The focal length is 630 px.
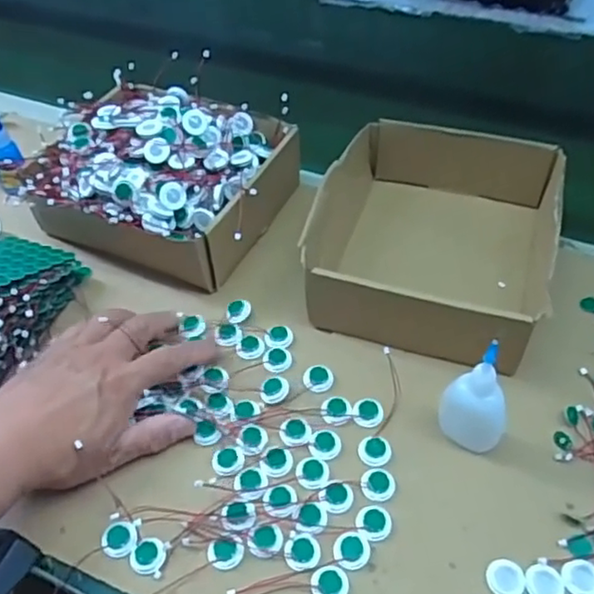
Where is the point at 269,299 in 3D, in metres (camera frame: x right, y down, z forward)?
(-0.025, 0.002, 0.573)

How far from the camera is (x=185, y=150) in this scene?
1.831 ft

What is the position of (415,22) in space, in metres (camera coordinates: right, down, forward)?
(0.173, -0.399, 0.925)

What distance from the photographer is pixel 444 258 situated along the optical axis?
585mm

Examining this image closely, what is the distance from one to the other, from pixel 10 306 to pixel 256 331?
0.20m

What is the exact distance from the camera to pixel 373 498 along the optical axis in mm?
432

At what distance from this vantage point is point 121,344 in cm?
47.6

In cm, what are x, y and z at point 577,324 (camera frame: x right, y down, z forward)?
(23.2, 2.2, 52.5)

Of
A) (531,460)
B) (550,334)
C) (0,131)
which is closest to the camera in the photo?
(531,460)

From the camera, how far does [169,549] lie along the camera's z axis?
1.366 feet

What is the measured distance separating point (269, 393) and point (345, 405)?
2.34 inches

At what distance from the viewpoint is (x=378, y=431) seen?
467 millimetres

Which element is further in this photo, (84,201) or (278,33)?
(278,33)

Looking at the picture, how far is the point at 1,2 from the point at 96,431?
3.873 feet

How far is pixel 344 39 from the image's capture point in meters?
0.98

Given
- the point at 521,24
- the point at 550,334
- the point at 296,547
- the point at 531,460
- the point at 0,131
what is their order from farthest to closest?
the point at 521,24
the point at 0,131
the point at 550,334
the point at 531,460
the point at 296,547

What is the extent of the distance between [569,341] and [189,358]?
12.06 inches

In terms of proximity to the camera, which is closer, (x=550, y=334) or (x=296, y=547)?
(x=296, y=547)

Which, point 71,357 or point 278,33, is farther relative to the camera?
point 278,33

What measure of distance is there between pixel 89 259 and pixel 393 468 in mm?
344

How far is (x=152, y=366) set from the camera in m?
0.47

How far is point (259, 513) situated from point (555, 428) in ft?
0.72

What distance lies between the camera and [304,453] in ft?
1.49
